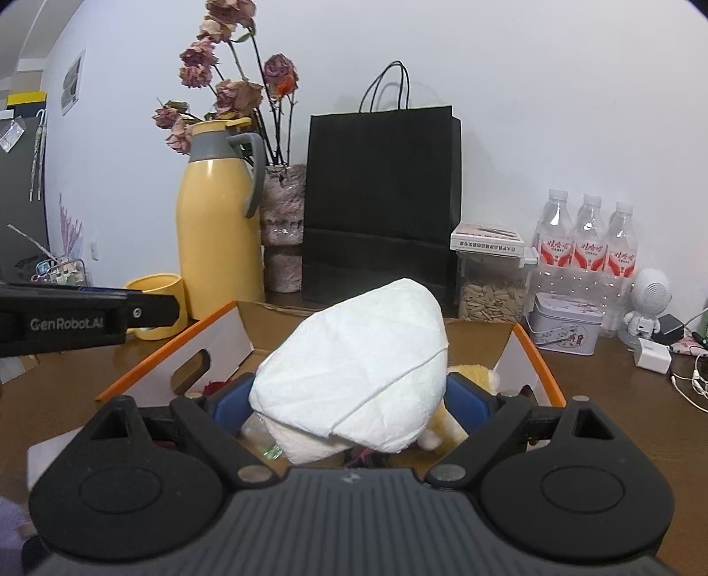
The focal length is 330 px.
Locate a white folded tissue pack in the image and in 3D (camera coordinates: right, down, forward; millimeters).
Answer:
(354, 372), at (0, 26, 111)

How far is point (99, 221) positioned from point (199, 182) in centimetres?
117.7

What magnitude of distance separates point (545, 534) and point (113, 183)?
4.823 ft

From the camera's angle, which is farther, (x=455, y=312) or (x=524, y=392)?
(x=455, y=312)

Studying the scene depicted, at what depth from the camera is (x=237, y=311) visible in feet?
1.24

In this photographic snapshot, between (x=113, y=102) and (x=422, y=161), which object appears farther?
(x=113, y=102)

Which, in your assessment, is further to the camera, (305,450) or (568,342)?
(568,342)

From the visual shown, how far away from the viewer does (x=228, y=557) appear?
0.03 meters

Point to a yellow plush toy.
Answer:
(475, 374)

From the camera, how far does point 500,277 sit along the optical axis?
430 mm

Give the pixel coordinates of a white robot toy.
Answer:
(648,305)

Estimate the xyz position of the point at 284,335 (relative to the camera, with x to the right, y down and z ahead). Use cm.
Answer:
(-8.1, 4.6, 38.2)

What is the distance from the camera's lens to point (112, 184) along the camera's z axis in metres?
1.01

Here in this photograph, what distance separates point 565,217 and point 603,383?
26.2 cm

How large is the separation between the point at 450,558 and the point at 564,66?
644 millimetres

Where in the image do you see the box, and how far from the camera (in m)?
(537, 359), 0.250 m

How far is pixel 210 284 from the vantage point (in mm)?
463

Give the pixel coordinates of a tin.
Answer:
(566, 325)

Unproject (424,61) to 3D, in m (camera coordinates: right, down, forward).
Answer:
(0.128, -0.422, 0.475)

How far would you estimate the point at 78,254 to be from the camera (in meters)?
1.35

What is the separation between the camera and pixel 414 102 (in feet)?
1.67

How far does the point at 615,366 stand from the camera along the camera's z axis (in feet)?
1.14
